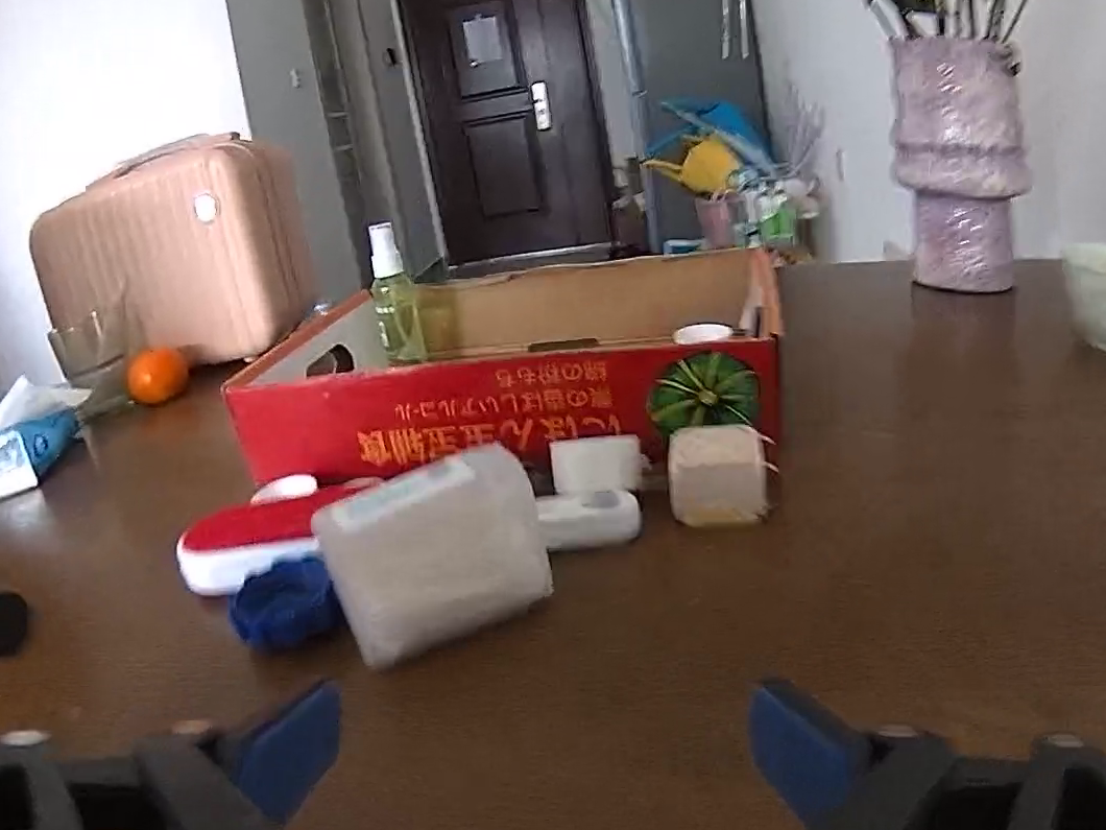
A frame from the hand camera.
**Does the beige block at pixel 718,475 fall short of being as close to the camera as the green spray bottle at pixel 394,301?**
no

**In image terms, which way, right or left, should the gripper shift to go from the blue yarn ball over to the beige block at pixel 718,475?**
right

**If sunlight bounced off a mirror at the translucent plastic bottle at pixel 436,556 and landed on the beige block at pixel 718,475, which way in the frame would the reflected light travel, left or right?**
right

**From which side should air be blown at the blue yarn ball to move it away from the photo's middle, left or right?**
right

